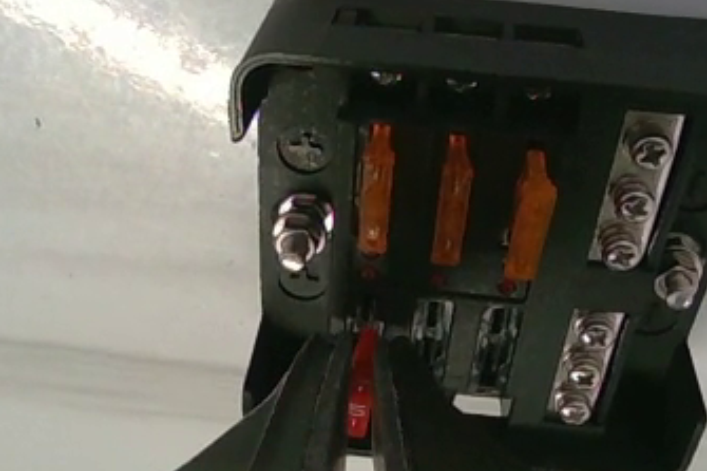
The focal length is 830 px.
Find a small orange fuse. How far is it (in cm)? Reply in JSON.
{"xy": [534, 193], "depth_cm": 13.5}
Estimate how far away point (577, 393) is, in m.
0.170
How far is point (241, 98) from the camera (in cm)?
12.8
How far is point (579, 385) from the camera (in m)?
0.167
